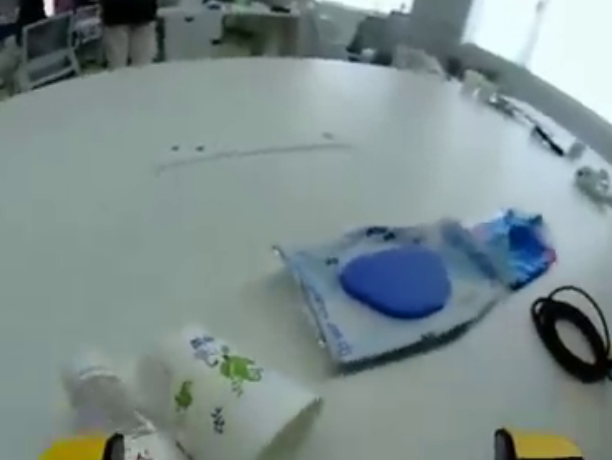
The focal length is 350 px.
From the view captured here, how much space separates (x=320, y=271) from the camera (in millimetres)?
285

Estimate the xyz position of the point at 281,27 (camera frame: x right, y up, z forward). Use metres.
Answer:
(-0.228, 2.020, 3.076)

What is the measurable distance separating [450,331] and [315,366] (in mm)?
124

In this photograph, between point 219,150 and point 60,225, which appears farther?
point 219,150

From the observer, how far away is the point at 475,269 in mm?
319

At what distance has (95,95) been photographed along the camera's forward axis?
23.80 inches

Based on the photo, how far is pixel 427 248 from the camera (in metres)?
0.337

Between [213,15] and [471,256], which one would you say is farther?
[213,15]

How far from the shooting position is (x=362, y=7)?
3128 millimetres

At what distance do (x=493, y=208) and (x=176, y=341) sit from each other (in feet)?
1.519

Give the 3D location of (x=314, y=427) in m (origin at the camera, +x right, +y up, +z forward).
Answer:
(0.006, -0.119, 0.191)

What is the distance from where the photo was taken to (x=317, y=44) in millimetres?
2940

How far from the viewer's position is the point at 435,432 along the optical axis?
197 millimetres

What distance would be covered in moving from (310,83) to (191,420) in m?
0.772

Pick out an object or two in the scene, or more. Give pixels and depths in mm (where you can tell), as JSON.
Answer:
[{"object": "printed paper cup", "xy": [231, 406], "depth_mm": 137}, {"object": "blue-pad packet", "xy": [388, 289], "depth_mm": 281}, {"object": "coiled black cable", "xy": [574, 331]}]

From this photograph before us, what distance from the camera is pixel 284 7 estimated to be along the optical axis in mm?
2964

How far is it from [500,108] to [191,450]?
4.587ft

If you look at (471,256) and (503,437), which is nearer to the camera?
(503,437)
